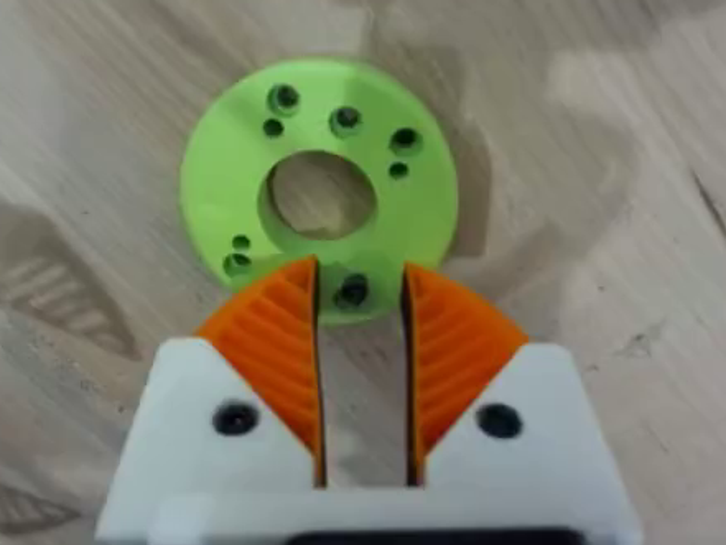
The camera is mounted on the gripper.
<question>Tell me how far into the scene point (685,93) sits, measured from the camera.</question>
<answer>about 18.8 centimeters</answer>
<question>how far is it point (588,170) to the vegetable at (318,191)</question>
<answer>about 9.0 centimeters</answer>
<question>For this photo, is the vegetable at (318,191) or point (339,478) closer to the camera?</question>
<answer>the vegetable at (318,191)</answer>
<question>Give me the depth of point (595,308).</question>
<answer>about 22.2 centimeters</answer>
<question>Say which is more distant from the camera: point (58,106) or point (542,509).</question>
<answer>point (58,106)</answer>
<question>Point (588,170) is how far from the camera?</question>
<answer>about 20.0 centimeters</answer>
